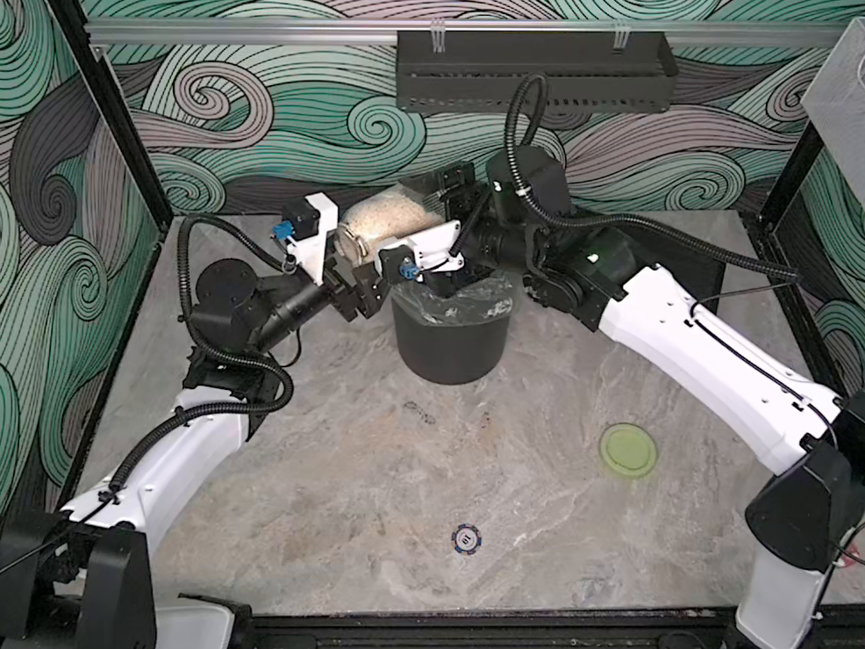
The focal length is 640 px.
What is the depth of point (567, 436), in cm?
94.5
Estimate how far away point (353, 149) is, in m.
1.16
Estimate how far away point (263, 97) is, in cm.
108.8
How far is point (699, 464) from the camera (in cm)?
92.1
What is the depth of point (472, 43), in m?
0.96
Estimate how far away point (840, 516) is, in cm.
45.5
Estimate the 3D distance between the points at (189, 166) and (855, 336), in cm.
119.3
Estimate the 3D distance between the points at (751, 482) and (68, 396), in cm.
101.6
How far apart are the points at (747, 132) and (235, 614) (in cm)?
107.9
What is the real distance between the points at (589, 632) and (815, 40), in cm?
91.3
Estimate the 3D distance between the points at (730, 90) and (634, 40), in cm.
22.7
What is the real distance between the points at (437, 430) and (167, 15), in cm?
75.0
